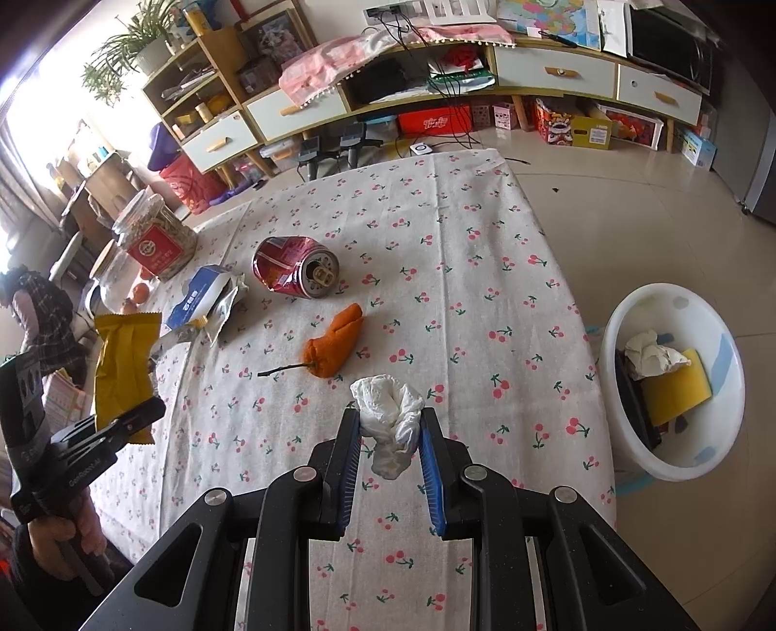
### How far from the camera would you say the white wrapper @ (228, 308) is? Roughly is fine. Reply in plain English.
It's about 29 cm away.

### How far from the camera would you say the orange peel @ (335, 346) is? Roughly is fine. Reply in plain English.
It's about 23 cm away.

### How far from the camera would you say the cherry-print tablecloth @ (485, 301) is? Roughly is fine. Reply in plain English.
It's about 24 cm away.

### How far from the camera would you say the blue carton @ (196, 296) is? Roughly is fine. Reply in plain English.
It's about 30 cm away.

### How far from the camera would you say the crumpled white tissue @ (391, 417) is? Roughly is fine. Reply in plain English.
It's about 11 cm away.

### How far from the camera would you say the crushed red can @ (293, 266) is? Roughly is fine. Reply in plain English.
It's about 27 cm away.

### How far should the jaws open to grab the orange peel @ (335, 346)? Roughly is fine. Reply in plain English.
Best guess: 3 cm.

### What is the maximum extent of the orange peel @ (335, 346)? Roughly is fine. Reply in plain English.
Approximately 6 cm.

